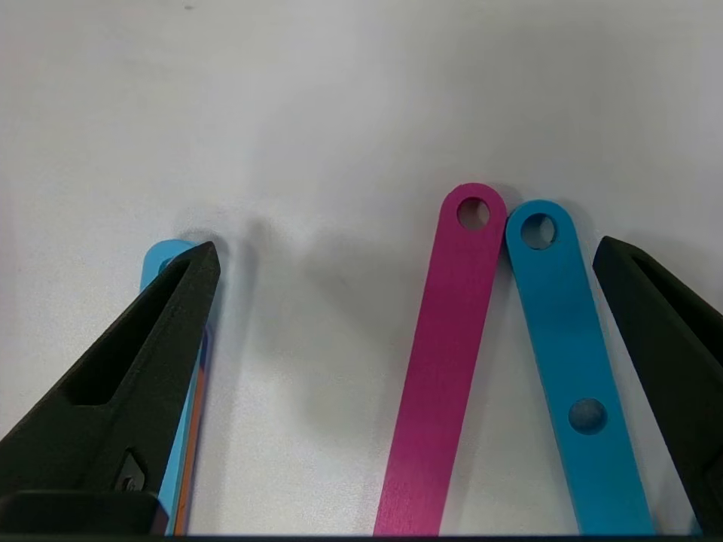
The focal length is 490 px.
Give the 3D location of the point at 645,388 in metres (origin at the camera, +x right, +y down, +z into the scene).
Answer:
(0.061, 0.025, 0.103)

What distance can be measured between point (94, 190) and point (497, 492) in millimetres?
155

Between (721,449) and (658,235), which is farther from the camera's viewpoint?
(658,235)

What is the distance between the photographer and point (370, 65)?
144 mm

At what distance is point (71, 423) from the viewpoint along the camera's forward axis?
7.5cm

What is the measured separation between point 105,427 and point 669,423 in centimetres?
10.2

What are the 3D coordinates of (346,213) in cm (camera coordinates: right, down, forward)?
(-0.4, -1.7, 14.5)

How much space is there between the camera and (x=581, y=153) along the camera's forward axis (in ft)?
0.441

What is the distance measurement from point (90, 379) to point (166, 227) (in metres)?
0.077

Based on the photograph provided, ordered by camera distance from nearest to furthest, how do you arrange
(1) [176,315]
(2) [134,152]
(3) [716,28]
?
1. (1) [176,315]
2. (3) [716,28]
3. (2) [134,152]

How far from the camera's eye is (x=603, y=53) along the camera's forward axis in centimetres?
13.4

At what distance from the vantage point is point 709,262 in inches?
5.08

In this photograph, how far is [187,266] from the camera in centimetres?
11.7

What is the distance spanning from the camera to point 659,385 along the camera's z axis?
9.7cm

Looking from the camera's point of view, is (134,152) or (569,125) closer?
(569,125)

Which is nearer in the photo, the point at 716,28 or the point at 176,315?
the point at 176,315

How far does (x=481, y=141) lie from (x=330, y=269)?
5.7 cm

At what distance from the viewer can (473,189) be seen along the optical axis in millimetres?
133

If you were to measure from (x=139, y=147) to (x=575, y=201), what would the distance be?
132 mm

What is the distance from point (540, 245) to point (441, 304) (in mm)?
32

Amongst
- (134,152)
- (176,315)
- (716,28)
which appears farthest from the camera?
(134,152)

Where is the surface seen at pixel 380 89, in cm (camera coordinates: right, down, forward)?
(0.6, -5.3, 14.4)

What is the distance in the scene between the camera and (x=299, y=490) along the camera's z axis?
0.483 ft
